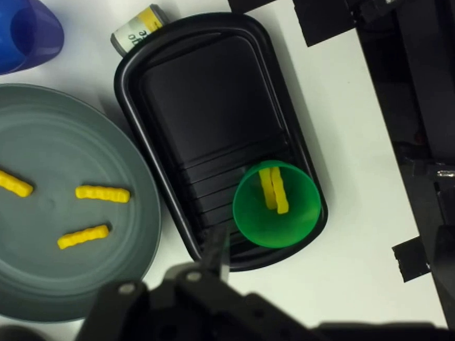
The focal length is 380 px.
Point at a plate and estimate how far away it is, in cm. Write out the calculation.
Location: (38, 213)
Opposite edges: (41, 87), (41, 321)
Size in the image = 321 - 87 = 234 px
Physical size ≈ 25.1 cm
Depth = focal length · physical size / size in the image = 380 · 25.1 / 234 = 40.8 cm
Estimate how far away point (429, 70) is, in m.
0.379
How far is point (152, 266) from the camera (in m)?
0.441
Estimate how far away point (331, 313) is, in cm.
46.5
